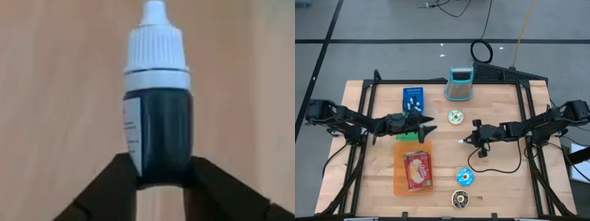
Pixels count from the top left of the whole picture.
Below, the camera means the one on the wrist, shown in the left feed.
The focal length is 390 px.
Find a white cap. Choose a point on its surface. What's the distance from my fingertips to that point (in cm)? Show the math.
Where the fingertips would meet: pixel (157, 167), depth ≈ 10.9 cm
White cap: pixel (155, 48), depth ≈ 10.4 cm
Forward = object depth - fingertip depth = 10.4 - 10.9 = -0.5 cm
Right of the fingertips ≈ -0.1 cm
Down from the fingertips ≈ -3.3 cm
Distance = √(forward² + right² + down²) = √((-0.5)² + (-0.1)² + (-3.3)²) = 3.3 cm
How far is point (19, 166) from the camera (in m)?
0.152
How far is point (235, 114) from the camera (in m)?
0.190
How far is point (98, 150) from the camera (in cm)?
16.3
